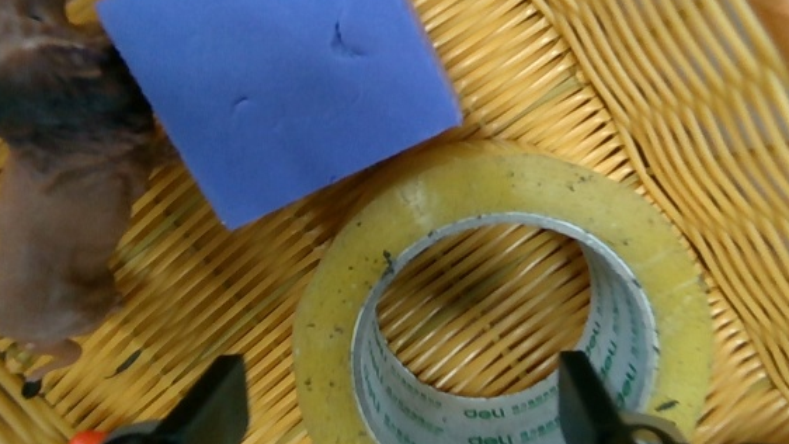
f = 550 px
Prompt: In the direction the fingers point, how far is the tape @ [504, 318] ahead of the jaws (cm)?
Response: 2.3 cm

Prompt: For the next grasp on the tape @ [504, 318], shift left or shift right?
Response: right

